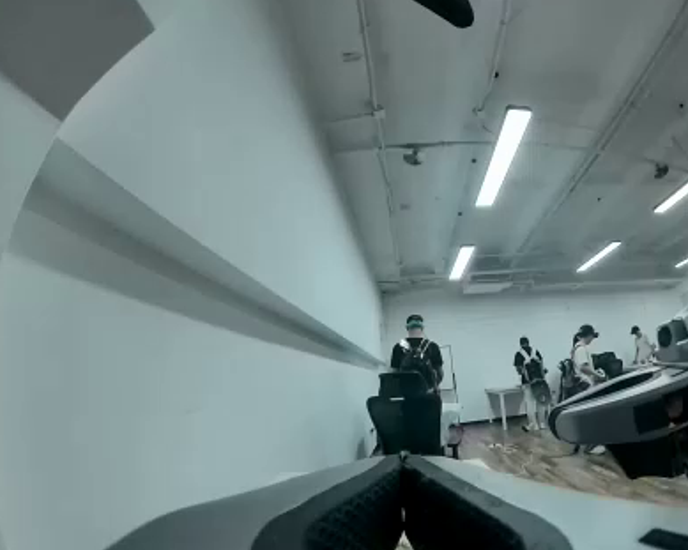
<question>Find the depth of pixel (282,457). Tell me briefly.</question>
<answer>I'd say 1.12 m.</answer>
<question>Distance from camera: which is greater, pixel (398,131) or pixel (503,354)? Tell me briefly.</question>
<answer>It's pixel (503,354).</answer>
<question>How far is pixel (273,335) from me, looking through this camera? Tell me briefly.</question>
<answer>1.28 m from the camera.</answer>
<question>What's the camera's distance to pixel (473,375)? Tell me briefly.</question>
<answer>Depth: 4.69 m.</answer>
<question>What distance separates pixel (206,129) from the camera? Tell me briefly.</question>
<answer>It's 0.70 m away.</answer>
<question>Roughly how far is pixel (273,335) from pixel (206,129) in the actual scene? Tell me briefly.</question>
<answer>Just about 0.90 m.</answer>
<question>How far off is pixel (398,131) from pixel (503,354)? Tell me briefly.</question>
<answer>~4.61 m</answer>
